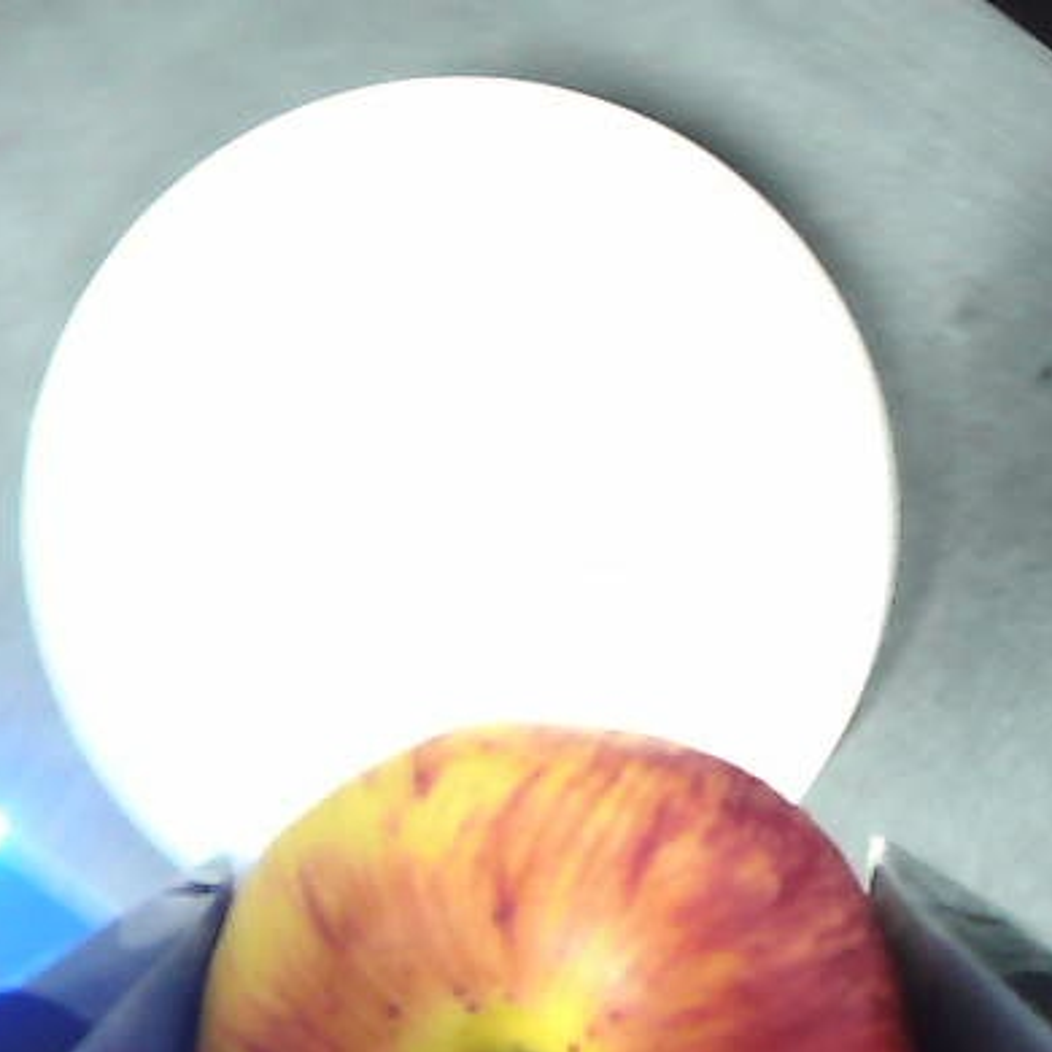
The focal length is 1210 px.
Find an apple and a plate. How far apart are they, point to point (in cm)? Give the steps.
Apple: pixel (554, 1039), depth ≈ 9.0 cm
Plate: pixel (462, 446), depth ≈ 30.1 cm
Offset in the image plane ≈ 8.2 cm
Depth offset = 30.1 - 9.0 = 21.1 cm
Distance = sqrt(offset in the image plane^2 + depth offset^2) = sqrt(8.2^2 + 21.1^2) = 22.6 cm
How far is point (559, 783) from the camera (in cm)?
9.8
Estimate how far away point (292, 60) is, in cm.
29.5
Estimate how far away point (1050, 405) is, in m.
0.291
